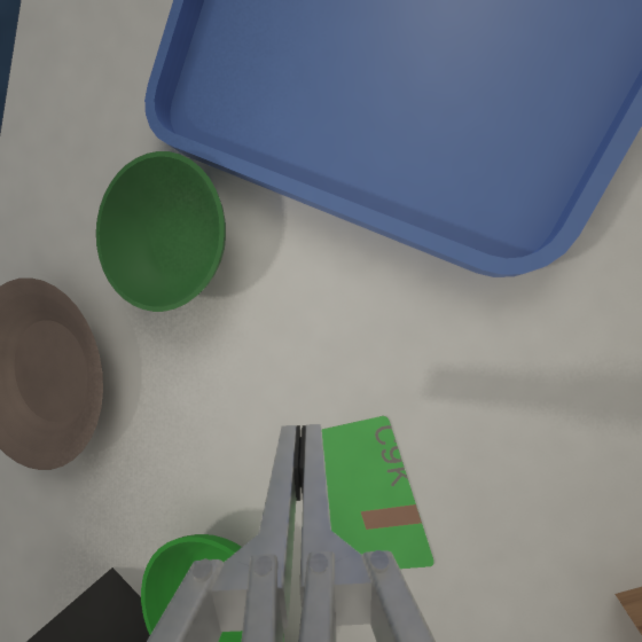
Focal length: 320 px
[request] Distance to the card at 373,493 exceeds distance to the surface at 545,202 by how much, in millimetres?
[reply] 33 mm
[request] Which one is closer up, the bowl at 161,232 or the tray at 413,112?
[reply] the tray
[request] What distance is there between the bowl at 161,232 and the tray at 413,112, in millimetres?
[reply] 169 mm
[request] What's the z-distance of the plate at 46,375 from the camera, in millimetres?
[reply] 250 mm
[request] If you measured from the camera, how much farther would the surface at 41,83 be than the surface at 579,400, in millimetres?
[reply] 89 mm
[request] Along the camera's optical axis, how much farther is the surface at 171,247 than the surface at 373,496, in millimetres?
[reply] 28 mm
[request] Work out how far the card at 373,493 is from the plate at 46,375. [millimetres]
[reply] 261 mm
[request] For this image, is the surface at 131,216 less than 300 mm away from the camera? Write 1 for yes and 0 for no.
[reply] 1
